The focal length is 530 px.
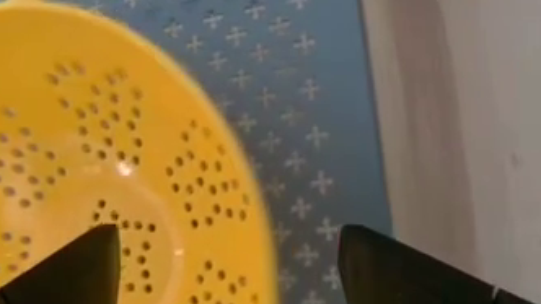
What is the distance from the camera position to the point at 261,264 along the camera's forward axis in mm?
115

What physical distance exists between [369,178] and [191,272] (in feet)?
0.219

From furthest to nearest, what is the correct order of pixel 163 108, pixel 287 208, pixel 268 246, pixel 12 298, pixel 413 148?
pixel 413 148
pixel 287 208
pixel 163 108
pixel 268 246
pixel 12 298

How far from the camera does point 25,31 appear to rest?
0.142 meters

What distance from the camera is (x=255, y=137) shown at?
18.7cm

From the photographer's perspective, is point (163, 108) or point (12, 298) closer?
point (12, 298)

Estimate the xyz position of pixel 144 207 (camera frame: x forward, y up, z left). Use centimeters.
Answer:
(18.6, -2.0, 4.6)

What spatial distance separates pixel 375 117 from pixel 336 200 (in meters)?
0.030

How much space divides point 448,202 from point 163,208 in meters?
0.191

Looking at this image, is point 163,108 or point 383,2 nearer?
point 163,108

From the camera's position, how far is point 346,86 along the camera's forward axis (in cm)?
18.1

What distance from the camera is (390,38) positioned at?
32.9cm

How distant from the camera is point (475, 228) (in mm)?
313

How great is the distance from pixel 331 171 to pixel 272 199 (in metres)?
0.022

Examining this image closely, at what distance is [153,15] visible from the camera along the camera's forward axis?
199 mm

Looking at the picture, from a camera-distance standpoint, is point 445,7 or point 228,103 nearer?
point 228,103

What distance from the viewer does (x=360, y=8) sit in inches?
7.34

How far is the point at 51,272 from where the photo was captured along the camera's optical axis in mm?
76

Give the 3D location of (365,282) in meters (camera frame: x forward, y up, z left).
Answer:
(0.097, -0.023, -0.016)

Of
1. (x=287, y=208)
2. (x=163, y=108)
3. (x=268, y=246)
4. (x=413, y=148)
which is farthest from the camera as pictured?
(x=413, y=148)

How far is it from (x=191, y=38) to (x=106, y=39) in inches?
2.55

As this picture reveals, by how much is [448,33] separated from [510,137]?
68 millimetres

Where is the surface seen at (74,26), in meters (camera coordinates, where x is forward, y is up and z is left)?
(0.132, 0.033, 0.051)
